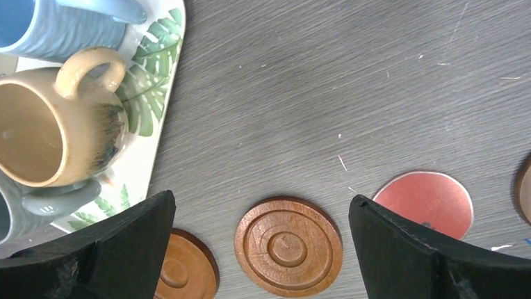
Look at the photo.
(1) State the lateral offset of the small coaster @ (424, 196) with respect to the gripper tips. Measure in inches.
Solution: 5.5in right
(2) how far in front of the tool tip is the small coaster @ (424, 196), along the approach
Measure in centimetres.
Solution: 6.2cm
